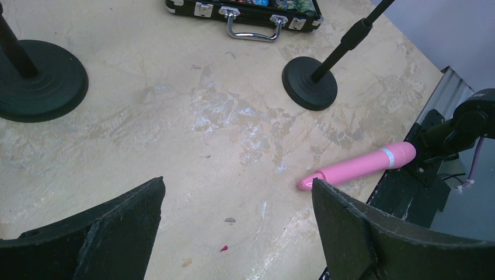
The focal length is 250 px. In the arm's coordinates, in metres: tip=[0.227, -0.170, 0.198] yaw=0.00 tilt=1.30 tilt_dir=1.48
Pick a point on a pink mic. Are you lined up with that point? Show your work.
Pink mic: pixel (396, 154)
Where the gripper would land if it went straight down: (195, 223)
Error right in the image ≈ 0.314 m
Error up in the image ≈ 0.117 m
Image right, in the arm's axes = (cos(yaw), sin(yaw)) = (cos(0.00), sin(0.00)) = (1.000, 0.000)
Image up, in the arm's axes = (-sin(yaw), cos(yaw)) = (0.000, 1.000)
Move = error right · image right + error up · image up = 0.314 · (1.000, 0.000) + 0.117 · (0.000, 1.000) = (0.314, 0.117) m
New position = tip + move = (0.227, -0.170) + (0.314, 0.117) = (0.541, -0.053) m
Distance to move = √(0.314² + 0.117²) = 0.335 m
Lined up (within 0.02 m)? 0.335 ≥ 0.02, so no
